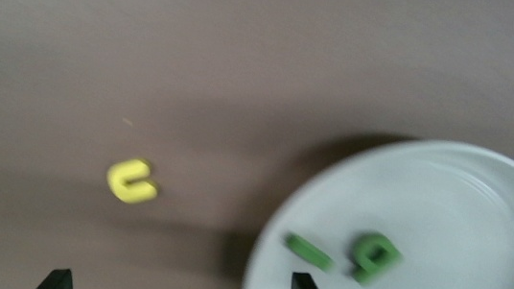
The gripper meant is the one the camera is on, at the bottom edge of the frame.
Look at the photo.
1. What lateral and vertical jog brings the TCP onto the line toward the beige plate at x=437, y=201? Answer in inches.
5.9 right / 0.8 up
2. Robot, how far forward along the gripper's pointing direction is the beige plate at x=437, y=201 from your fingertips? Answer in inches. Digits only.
2.4
